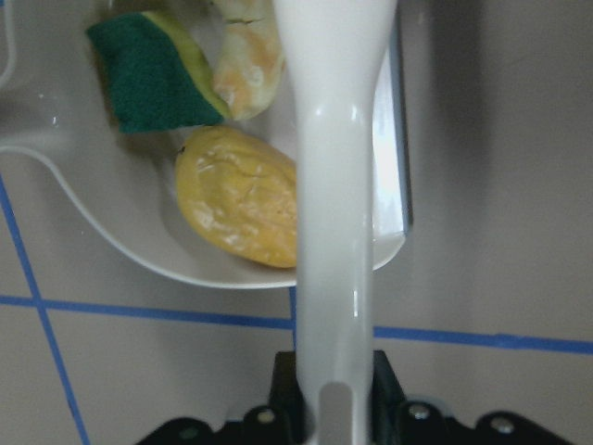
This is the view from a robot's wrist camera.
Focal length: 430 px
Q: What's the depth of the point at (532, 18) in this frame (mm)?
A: approx. 209 millimetres
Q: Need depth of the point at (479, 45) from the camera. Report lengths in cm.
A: approx. 21.9 centimetres
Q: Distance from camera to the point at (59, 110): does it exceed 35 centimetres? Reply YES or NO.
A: NO
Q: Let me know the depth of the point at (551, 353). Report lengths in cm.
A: approx. 27.7 centimetres
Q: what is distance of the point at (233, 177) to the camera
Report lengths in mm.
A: approx. 226 millimetres
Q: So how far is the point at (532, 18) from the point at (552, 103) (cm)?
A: approx. 4.4 centimetres
